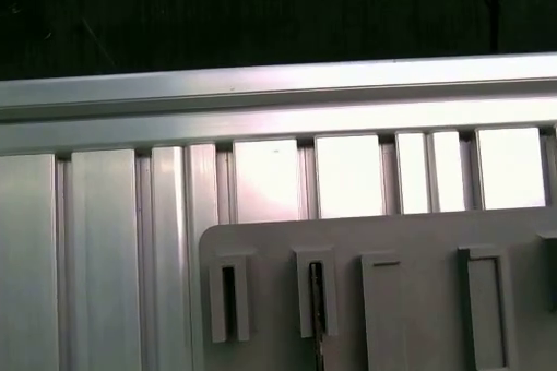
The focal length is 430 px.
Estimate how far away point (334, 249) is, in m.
0.20
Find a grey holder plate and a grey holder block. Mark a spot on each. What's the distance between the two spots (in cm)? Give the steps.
Grey holder plate: at (451, 328), depth ~ 19.7 cm
Grey holder block: at (485, 265), depth ~ 19.0 cm
Difference across the image ~ 3.2 cm
Depth difference = 19.7 - 19.0 = 0.7 cm
Total distance = sqrt(difference across the image**2 + depth difference**2) = sqrt(3.2**2 + 0.7**2) = 3.3 cm
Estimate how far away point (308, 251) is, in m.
0.18
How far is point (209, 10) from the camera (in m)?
1.05
